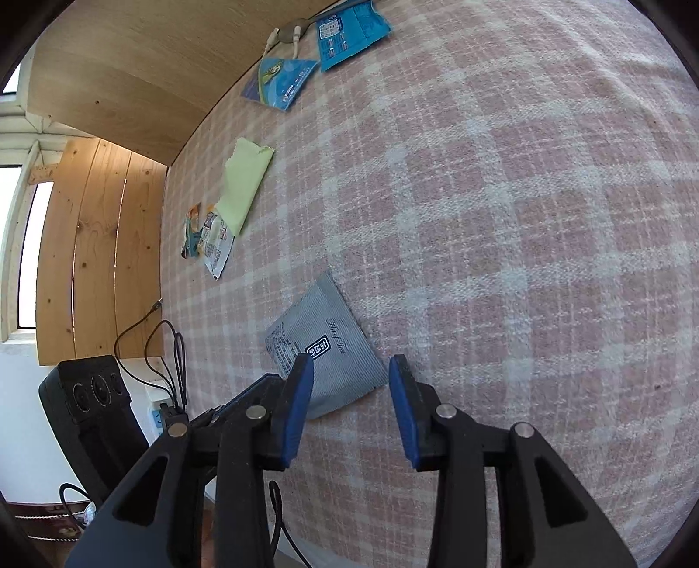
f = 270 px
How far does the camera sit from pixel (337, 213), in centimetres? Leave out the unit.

15.4

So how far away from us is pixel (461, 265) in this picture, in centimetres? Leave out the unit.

11.5

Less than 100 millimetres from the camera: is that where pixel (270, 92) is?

No

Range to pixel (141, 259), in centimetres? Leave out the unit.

36.5

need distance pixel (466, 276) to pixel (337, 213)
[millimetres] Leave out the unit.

83

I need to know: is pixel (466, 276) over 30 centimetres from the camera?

No

